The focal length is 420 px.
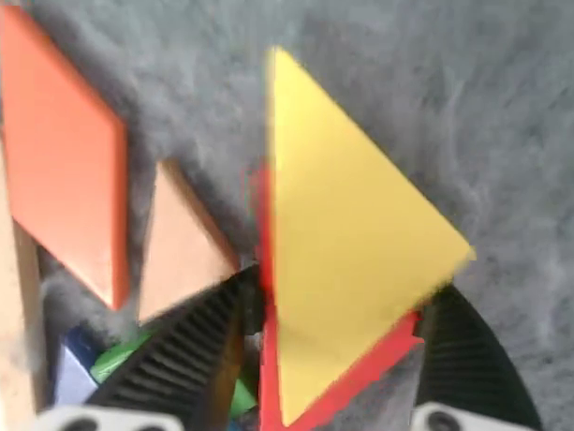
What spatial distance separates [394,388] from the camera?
5.29 inches

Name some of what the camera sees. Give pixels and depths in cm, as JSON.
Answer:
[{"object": "yellow triangle", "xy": [345, 245], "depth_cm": 10.6}]

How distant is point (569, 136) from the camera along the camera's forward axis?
109 millimetres

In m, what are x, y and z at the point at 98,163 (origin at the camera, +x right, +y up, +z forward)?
(-0.045, 0.013, 0.102)

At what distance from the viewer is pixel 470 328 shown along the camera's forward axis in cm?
9.8

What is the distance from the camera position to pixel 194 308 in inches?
3.96

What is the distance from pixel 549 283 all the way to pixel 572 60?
6.0 cm

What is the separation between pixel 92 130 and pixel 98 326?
0.202 feet

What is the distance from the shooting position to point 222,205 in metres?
0.116

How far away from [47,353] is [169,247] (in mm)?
59

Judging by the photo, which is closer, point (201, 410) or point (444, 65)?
point (201, 410)

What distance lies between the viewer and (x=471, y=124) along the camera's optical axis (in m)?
0.108

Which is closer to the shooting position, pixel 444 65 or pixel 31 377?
pixel 444 65

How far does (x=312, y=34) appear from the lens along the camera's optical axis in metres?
0.102

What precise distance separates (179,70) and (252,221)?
0.043 metres

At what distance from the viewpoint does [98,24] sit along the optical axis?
10.1 centimetres

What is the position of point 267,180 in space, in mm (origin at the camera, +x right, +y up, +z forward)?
(-5, 9, 113)
